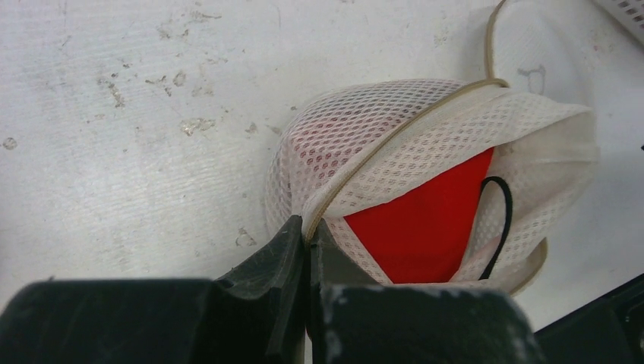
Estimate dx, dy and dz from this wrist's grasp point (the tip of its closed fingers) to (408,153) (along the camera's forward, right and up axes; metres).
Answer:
(0.005, 0.046, 0.032)

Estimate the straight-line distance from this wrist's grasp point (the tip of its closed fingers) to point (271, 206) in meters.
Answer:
0.061

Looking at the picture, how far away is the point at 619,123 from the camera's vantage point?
315 millimetres

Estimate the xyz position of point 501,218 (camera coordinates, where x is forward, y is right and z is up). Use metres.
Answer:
(0.192, 0.107, -0.019)

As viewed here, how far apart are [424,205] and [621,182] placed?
260 millimetres

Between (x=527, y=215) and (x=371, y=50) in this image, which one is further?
(x=371, y=50)

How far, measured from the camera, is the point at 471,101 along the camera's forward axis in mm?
166

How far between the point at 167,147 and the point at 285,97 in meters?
0.085

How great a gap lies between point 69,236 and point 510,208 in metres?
0.256

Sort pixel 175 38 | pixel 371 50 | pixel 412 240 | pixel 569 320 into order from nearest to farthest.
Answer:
pixel 412 240
pixel 175 38
pixel 371 50
pixel 569 320

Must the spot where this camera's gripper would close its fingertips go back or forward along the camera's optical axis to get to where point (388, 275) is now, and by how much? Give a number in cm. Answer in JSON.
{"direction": "forward", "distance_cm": 2.6}

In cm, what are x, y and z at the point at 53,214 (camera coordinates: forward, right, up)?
(18.6, -15.3, -1.7)

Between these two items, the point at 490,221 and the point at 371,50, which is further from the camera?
the point at 371,50

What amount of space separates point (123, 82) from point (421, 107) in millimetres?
179

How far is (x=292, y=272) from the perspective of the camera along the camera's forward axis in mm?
88

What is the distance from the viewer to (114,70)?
202mm

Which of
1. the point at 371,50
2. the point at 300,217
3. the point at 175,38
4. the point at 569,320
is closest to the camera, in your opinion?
the point at 300,217

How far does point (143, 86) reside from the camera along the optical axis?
20.5 cm

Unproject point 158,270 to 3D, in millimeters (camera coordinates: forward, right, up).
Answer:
(197, -98, -51)

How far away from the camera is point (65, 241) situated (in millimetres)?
186

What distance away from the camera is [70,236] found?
0.187 m

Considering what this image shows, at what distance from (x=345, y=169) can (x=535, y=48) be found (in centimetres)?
26.7

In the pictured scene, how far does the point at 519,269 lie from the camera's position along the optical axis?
0.186 m

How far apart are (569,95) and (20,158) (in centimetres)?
42.4

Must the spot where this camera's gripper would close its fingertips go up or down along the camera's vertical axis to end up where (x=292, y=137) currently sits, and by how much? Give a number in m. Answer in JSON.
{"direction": "up", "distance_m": 0.042}

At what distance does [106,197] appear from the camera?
0.194 meters
